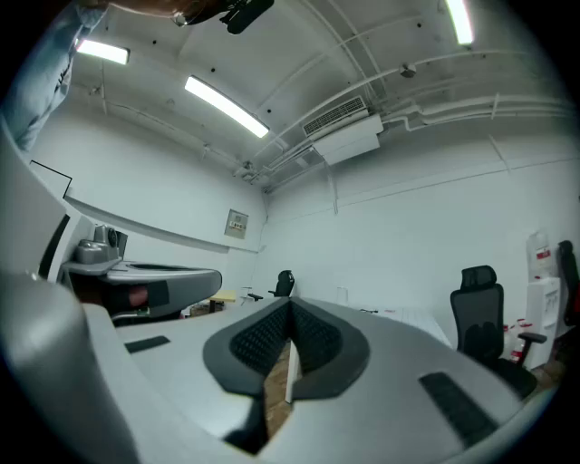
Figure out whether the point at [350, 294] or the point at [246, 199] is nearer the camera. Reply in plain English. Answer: When the point at [246, 199] and the point at [350, 294] are compared by distance to the camera, the closer is the point at [350, 294].
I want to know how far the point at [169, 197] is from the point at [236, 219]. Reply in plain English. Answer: A straight line from the point at [169, 197] to the point at [236, 219] would be 1.27 metres long.
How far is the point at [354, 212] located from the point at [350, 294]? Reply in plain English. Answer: The point at [350, 294] lies at a distance from the point at [354, 212] of about 1.06 metres.
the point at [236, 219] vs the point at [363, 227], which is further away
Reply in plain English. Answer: Between the point at [236, 219] and the point at [363, 227], the greater distance from the camera belongs to the point at [236, 219].
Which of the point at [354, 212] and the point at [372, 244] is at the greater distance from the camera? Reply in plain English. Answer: Looking at the point at [354, 212] and the point at [372, 244], the one further back is the point at [354, 212].
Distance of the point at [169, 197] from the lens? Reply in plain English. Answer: The camera is separated from the point at [169, 197] by 1.70 metres.
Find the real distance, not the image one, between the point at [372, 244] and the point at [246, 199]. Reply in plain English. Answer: The point at [246, 199] lies at a distance from the point at [372, 244] of about 2.45 metres.
